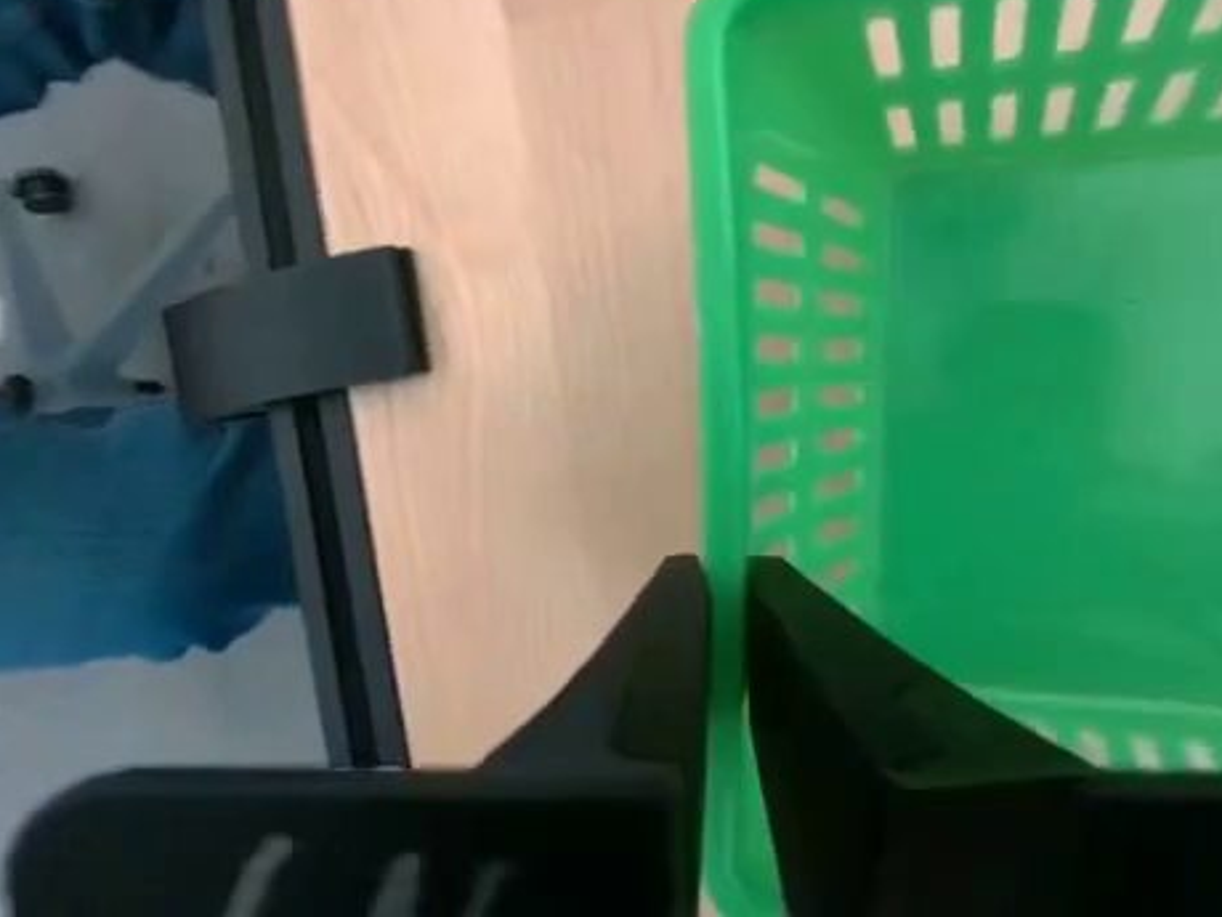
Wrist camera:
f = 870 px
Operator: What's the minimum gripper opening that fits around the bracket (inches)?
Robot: 1.0
